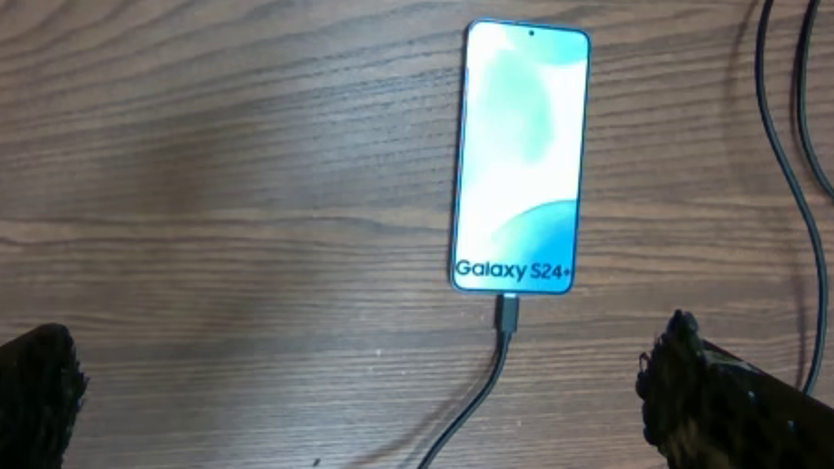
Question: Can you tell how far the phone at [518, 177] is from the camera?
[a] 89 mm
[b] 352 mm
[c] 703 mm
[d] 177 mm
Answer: b

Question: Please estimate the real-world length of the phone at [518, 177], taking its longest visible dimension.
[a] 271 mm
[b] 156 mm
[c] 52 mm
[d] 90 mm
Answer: b

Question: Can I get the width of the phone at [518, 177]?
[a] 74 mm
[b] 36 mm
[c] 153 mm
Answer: a

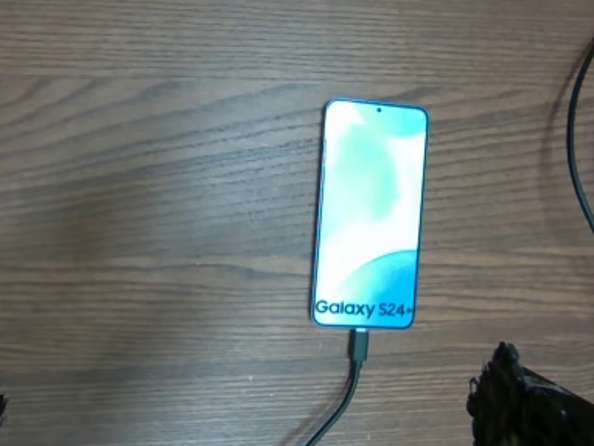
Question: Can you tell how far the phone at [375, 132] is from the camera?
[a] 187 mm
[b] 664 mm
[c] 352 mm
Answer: c

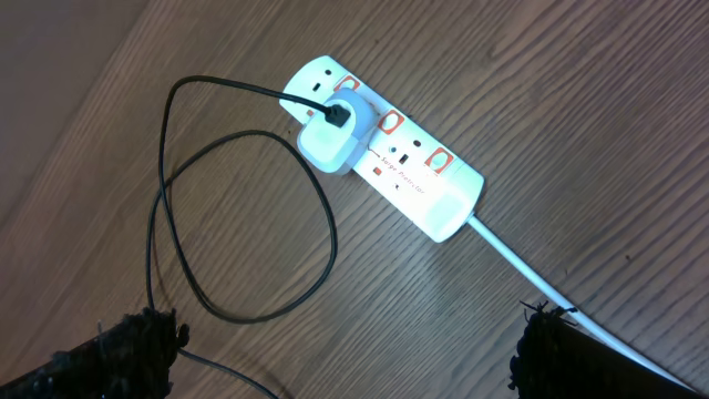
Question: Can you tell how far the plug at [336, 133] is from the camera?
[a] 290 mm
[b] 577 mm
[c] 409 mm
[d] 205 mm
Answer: a

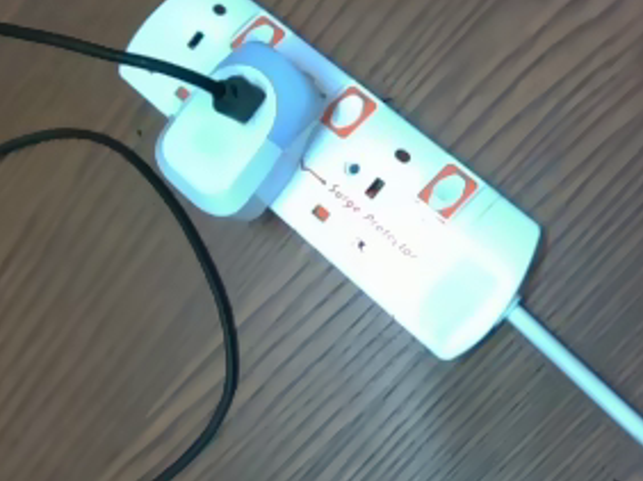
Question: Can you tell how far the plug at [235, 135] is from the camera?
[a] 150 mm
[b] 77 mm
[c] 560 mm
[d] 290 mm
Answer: d

